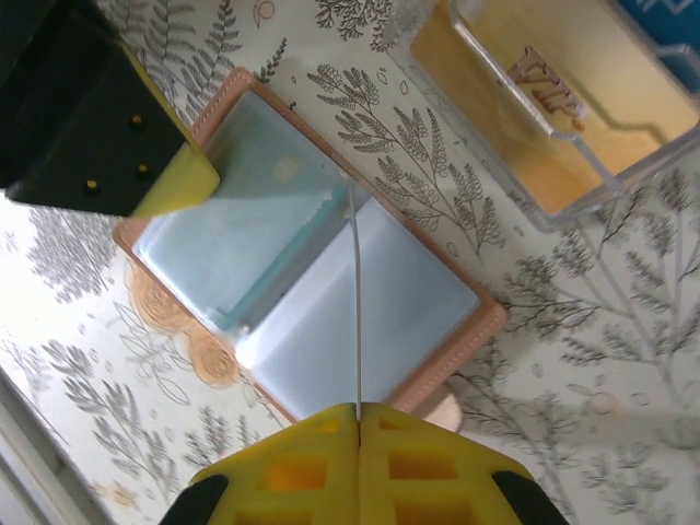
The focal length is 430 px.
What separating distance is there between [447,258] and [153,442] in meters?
0.18

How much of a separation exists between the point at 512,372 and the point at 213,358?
13.9 centimetres

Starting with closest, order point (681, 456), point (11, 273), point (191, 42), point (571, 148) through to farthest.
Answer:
point (571, 148)
point (681, 456)
point (191, 42)
point (11, 273)

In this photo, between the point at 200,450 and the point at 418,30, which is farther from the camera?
the point at 200,450

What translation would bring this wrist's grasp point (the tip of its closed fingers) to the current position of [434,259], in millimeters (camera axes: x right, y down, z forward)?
(32, -37, 83)

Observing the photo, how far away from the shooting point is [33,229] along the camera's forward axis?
227 millimetres

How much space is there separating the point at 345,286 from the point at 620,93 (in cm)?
11.7

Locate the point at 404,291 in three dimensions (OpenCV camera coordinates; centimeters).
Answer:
(2.1, 1.2, 17.6)

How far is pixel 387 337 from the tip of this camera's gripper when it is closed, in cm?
8.8

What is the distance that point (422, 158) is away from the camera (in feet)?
0.59

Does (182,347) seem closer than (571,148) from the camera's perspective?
No

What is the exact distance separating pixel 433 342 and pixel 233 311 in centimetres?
8.9

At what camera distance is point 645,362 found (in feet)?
0.55

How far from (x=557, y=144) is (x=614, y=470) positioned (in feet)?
0.44

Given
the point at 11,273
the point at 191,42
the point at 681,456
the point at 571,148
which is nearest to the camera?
the point at 571,148

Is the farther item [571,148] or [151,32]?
[151,32]

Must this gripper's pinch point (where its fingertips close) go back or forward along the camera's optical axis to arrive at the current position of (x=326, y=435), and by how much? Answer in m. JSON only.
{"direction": "back", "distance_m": 0.018}

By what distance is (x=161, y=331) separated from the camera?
0.21m

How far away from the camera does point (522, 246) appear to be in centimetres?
17.4

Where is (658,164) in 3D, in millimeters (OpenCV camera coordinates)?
(93, -30, 129)

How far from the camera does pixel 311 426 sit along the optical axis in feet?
0.26

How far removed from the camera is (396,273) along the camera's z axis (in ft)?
0.58

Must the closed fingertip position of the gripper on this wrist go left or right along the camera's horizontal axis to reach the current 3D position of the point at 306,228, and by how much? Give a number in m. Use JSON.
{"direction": "left", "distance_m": 0.021}

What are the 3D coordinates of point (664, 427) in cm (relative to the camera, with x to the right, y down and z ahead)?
(12.4, 6.6, 16.8)

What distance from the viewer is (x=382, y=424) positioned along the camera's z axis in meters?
0.08

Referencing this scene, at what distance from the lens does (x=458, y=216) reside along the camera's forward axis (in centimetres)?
17.8

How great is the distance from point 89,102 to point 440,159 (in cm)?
12.7
